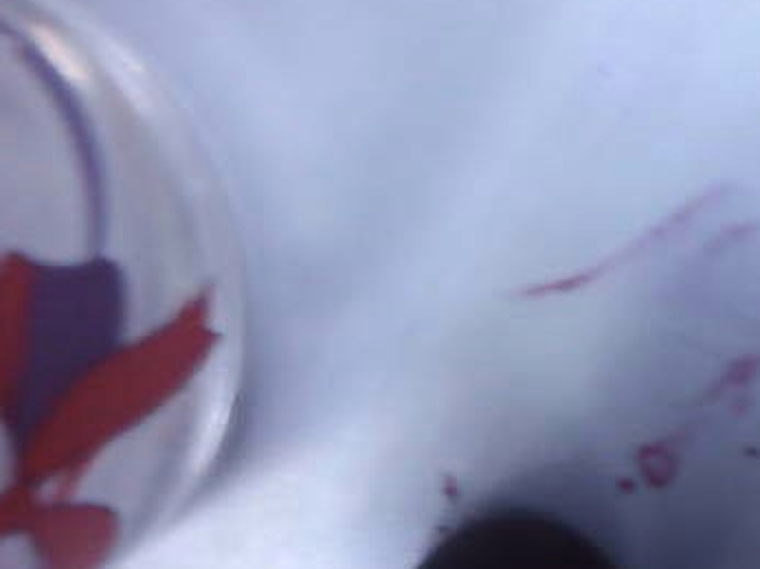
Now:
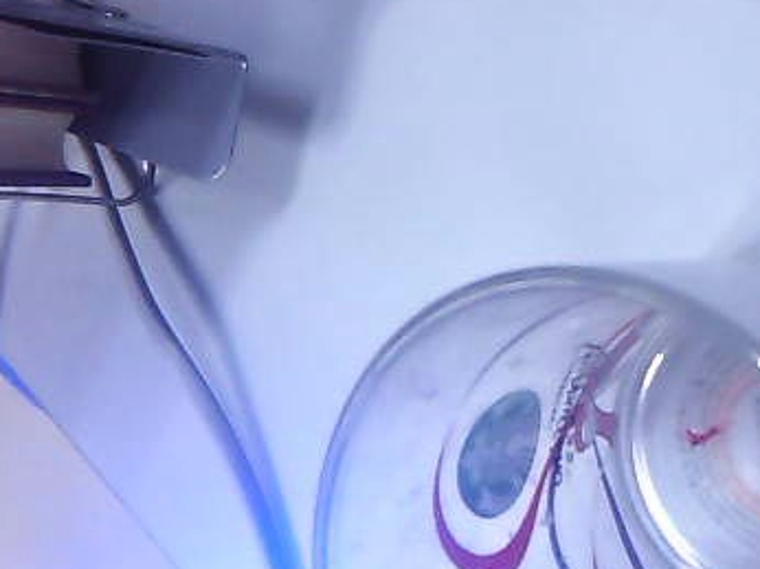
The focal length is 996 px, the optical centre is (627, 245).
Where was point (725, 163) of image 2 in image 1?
out of view
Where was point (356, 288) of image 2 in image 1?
out of view
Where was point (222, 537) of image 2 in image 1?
out of view
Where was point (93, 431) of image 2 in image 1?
out of view
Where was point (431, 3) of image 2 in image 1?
out of view
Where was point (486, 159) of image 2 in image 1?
out of view
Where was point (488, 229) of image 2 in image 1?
out of view
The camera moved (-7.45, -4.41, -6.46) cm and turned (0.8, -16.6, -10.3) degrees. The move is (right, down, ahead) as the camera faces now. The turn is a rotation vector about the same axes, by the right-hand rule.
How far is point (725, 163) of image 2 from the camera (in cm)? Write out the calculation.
In image 1: out of view, so can't triangulate
Depth ≈ 20.1 cm
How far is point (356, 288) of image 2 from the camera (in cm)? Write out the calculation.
In image 1: out of view, so can't triangulate
Depth ≈ 24.4 cm
